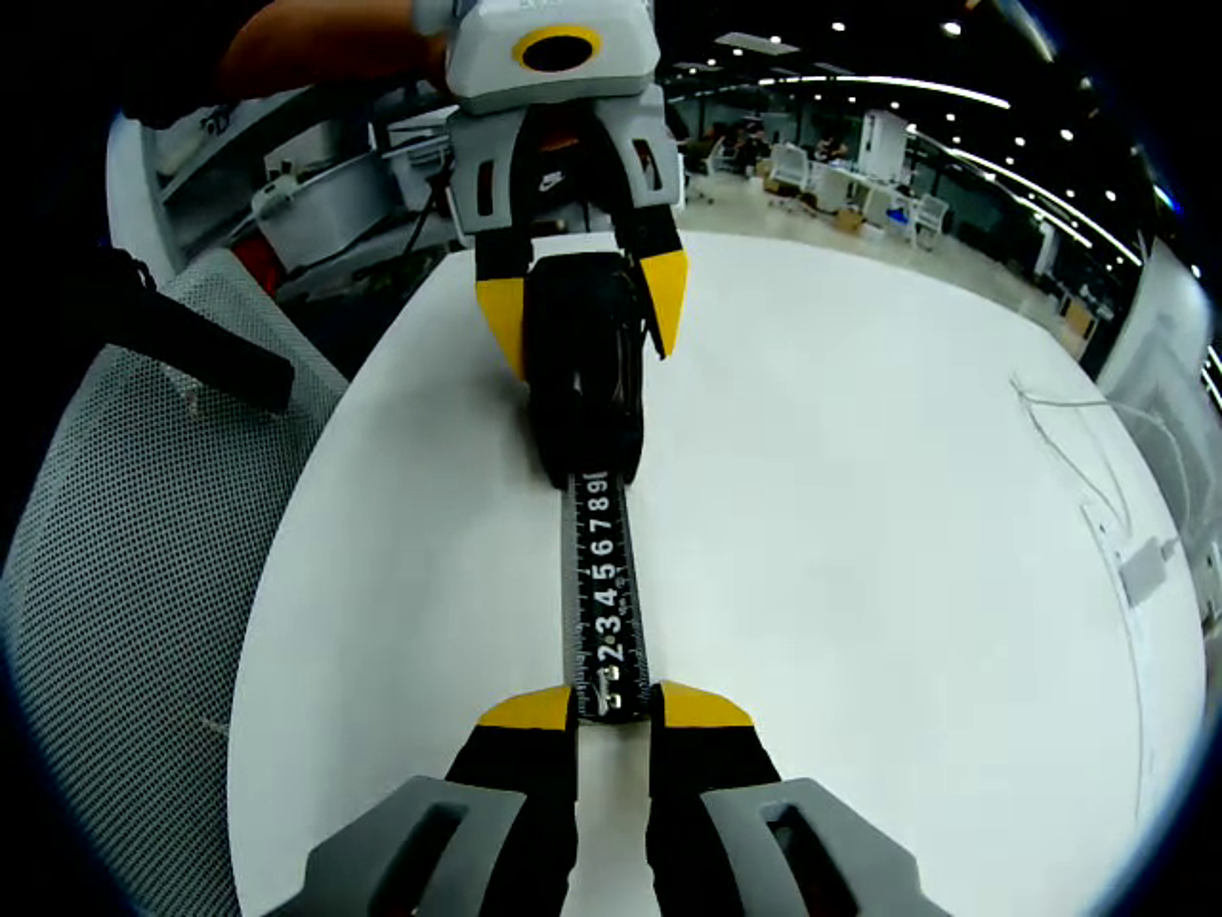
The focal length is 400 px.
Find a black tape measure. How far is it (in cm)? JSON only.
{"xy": [608, 667], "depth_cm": 11.9}
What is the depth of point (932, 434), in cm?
18.3
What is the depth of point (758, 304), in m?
0.264
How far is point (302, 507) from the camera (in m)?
0.166
